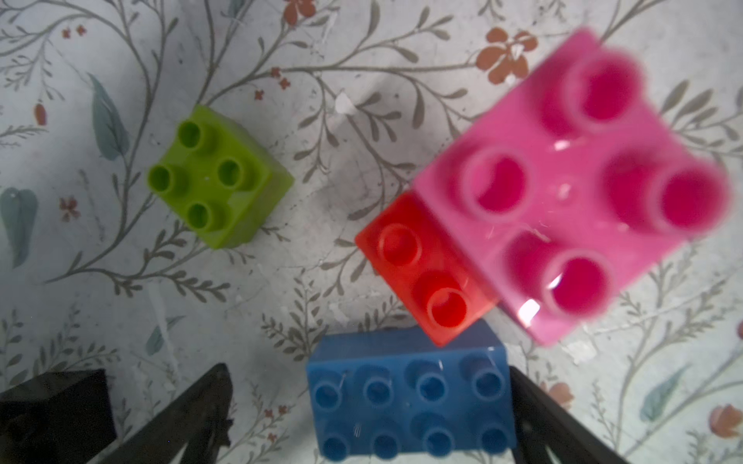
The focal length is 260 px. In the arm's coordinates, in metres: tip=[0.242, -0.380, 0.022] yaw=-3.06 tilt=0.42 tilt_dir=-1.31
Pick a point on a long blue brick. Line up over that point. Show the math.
Long blue brick: at (410, 397)
Going straight down, the gripper lands at: (371, 379)
Error right in the picture ≈ 0.013 m
Error up in the picture ≈ 0.003 m
Picture right, in the arm's axes = (cos(yaw), sin(yaw)) = (cos(-3.06), sin(-3.06)) = (-0.997, -0.082)
Picture up, in the arm's axes = (-sin(yaw), cos(yaw)) = (0.082, -0.997)
Move = error right · picture right + error up · picture up = 0.013 · (-0.997, -0.082) + 0.003 · (0.082, -0.997) = (-0.013, -0.004) m
New position = tip + move = (0.242, -0.380) + (-0.013, -0.004) = (0.229, -0.384) m
Length of the move = √((-0.013)² + (-0.004)²) = 0.014 m
Lined up already (within 0.02 m)? 0.014 < 0.02, so yes
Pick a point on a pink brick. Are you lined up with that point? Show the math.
Pink brick: at (571, 188)
Going straight down, the gripper lands at: (371, 379)
Error right in the picture ≈ 0.034 m
Error up in the picture ≈ 0.059 m
Picture right, in the arm's axes = (cos(yaw), sin(yaw)) = (cos(-3.06), sin(-3.06)) = (-0.997, -0.082)
Picture up, in the arm's axes = (-sin(yaw), cos(yaw)) = (0.082, -0.997)
Move = error right · picture right + error up · picture up = 0.034 · (-0.997, -0.082) + 0.059 · (0.082, -0.997) = (-0.029, -0.062) m
New position = tip + move = (0.242, -0.380) + (-0.029, -0.062) = (0.213, -0.442) m
Length of the move = √((-0.029)² + (-0.062)²) = 0.068 m
Lined up (within 0.02 m)? 0.068 ≥ 0.02, so no
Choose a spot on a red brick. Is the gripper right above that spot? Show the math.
Red brick: at (418, 277)
Going straight down, the gripper lands at: (371, 379)
Error right in the picture ≈ 0.014 m
Error up in the picture ≈ 0.043 m
Picture right, in the arm's axes = (cos(yaw), sin(yaw)) = (cos(-3.06), sin(-3.06)) = (-0.997, -0.082)
Picture up, in the arm's axes = (-sin(yaw), cos(yaw)) = (0.082, -0.997)
Move = error right · picture right + error up · picture up = 0.014 · (-0.997, -0.082) + 0.043 · (0.082, -0.997) = (-0.010, -0.044) m
New position = tip + move = (0.242, -0.380) + (-0.010, -0.044) = (0.232, -0.424) m
Length of the move = √((-0.010)² + (-0.044)²) = 0.045 m
Lined up (within 0.02 m)? 0.045 ≥ 0.02, so no
